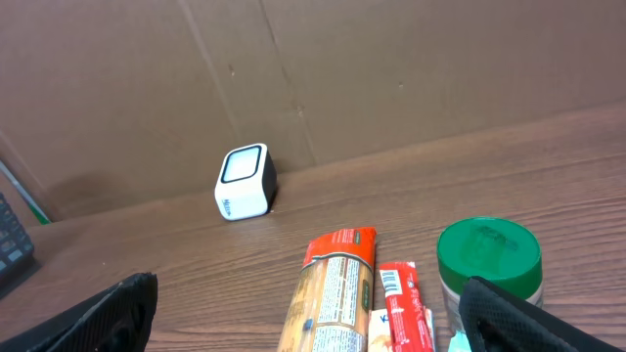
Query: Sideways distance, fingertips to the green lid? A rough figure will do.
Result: Right: 124 mm.
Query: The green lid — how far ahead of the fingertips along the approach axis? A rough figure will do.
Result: About 110 mm.
